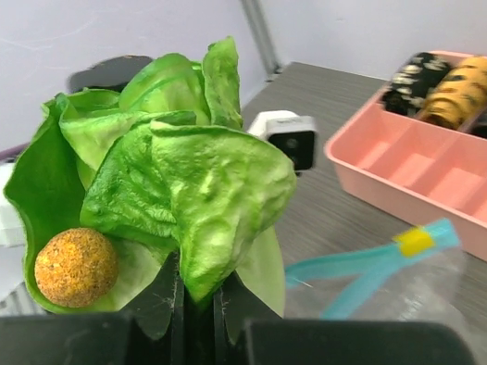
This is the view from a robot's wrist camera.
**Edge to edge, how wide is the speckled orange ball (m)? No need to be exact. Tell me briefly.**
Somewhere near 0.03 m.

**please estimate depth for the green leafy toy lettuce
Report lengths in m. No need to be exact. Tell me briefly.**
About 0.11 m.

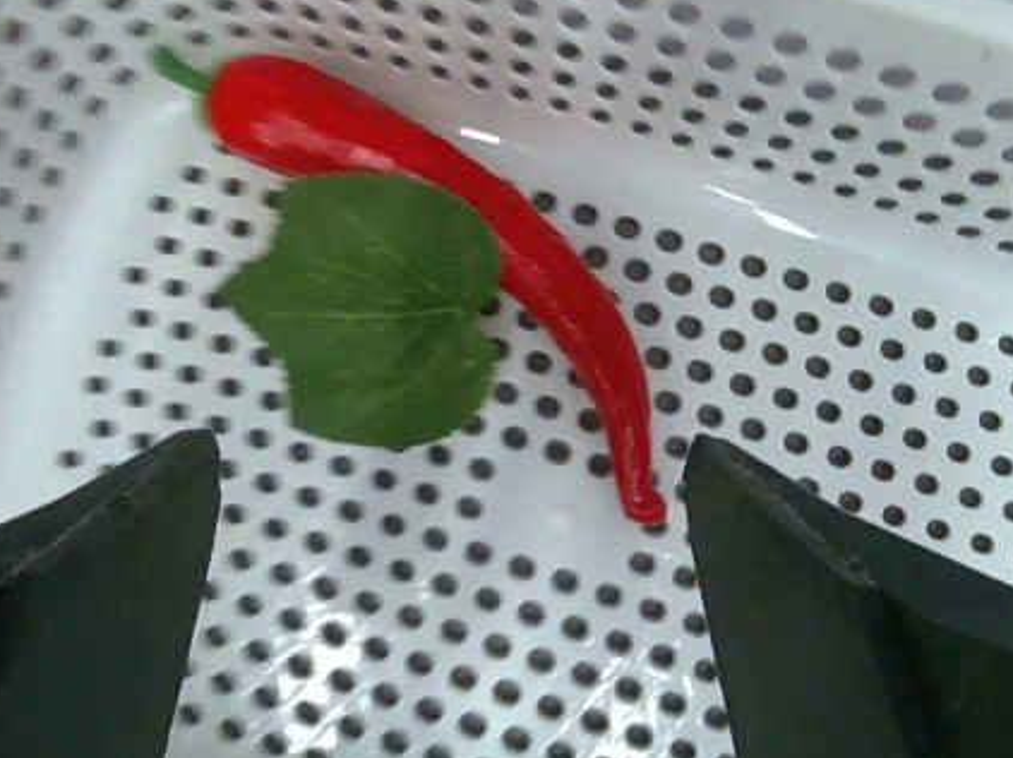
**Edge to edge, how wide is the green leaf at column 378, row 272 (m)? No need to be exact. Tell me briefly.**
Somewhere near 0.07 m.

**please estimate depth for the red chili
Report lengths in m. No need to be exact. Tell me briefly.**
About 0.23 m.

